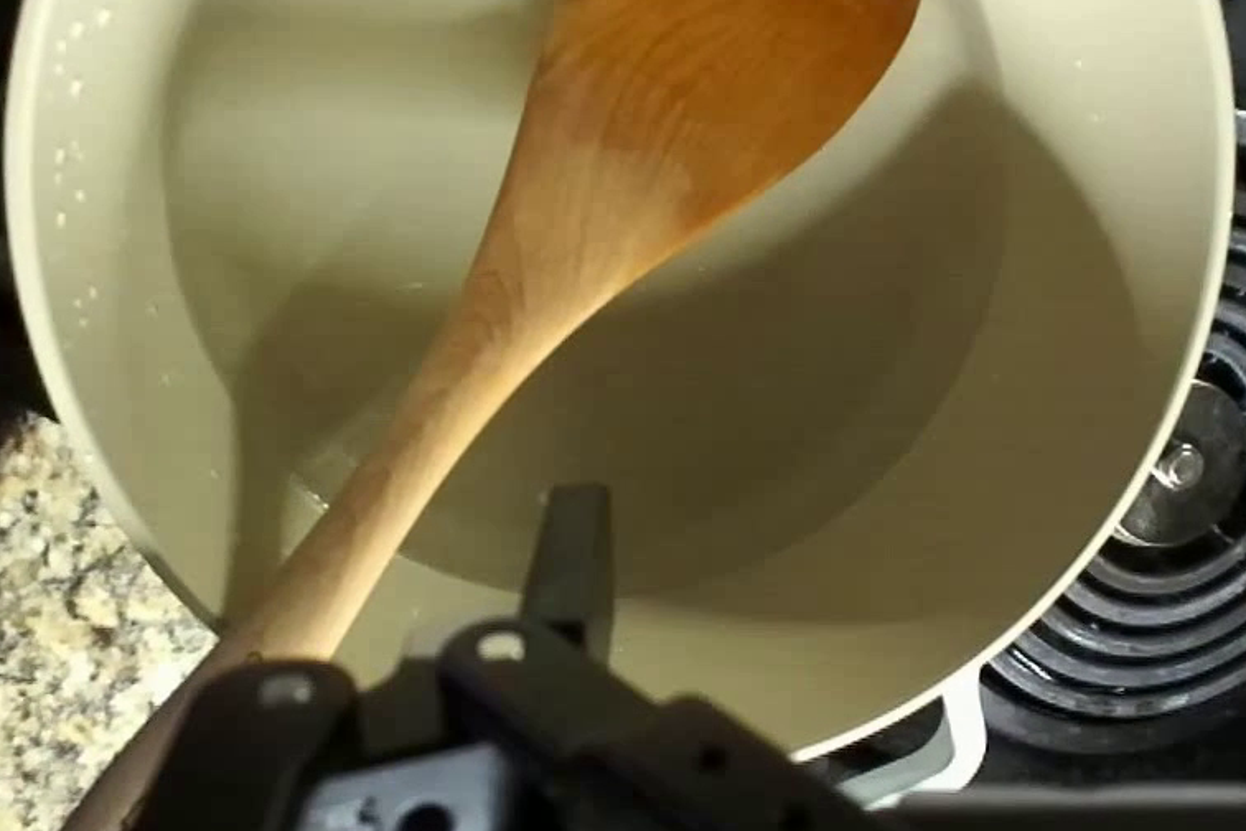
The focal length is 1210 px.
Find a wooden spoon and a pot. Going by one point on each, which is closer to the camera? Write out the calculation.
Wooden spoon: pixel (730, 23), depth: about 31.5 cm
Pot: pixel (862, 408), depth: about 36.1 cm
Compare the depths: 31.5 < 36.1
Answer: wooden spoon
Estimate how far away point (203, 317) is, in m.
0.292
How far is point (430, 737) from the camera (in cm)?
11.2
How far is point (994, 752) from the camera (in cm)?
44.1
